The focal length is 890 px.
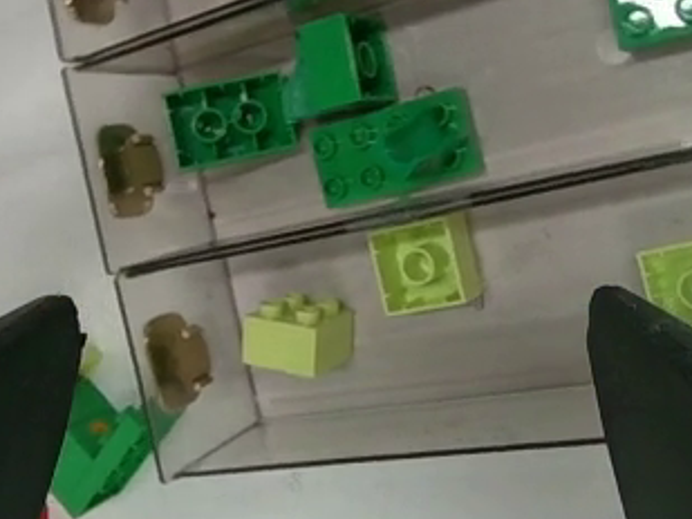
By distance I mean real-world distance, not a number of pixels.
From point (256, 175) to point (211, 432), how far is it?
0.106m

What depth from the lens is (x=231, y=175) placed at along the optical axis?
37.5cm

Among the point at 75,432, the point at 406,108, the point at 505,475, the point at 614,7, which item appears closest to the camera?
the point at 614,7

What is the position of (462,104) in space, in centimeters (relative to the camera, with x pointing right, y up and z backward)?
(4.2, 5.6, -31.3)

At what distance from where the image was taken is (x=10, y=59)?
42.2 centimetres

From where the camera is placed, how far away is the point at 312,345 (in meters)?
0.332

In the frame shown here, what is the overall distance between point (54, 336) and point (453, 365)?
0.224m

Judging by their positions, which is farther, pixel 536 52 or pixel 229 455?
pixel 229 455

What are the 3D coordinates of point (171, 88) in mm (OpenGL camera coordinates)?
(-73, 72, -369)

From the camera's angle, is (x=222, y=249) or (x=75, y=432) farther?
(x=75, y=432)

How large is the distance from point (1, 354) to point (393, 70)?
9.41 inches

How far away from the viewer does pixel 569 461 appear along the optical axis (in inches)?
12.98

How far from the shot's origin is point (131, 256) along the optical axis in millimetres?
337

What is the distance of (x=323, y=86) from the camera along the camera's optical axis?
31.1cm

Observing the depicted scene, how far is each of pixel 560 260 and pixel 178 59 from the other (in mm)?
174

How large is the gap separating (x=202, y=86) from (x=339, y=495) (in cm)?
17.8

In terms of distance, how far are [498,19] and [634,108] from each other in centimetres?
5.8

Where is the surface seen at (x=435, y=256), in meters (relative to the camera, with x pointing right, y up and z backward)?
(0.032, 0.002, -0.317)

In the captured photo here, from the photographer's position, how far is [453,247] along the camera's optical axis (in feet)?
1.016

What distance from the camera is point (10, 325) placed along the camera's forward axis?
12.8 cm

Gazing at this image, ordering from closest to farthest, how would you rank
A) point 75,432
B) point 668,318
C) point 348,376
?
point 668,318, point 348,376, point 75,432

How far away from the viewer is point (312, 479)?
0.382 m

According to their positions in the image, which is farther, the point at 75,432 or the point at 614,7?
the point at 75,432
